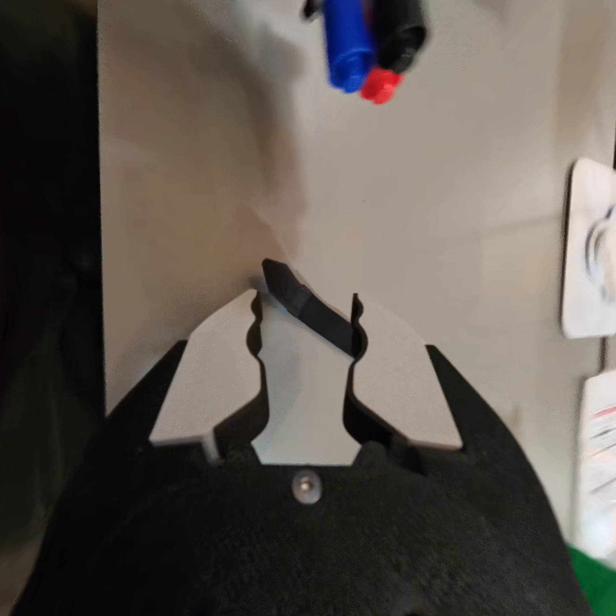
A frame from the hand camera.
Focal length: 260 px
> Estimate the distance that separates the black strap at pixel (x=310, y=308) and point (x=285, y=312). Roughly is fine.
2 centimetres
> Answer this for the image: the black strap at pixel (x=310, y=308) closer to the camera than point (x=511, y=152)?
yes
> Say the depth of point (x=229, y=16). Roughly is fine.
16 centimetres
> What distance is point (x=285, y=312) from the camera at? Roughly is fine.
18 centimetres
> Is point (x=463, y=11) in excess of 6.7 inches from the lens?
yes
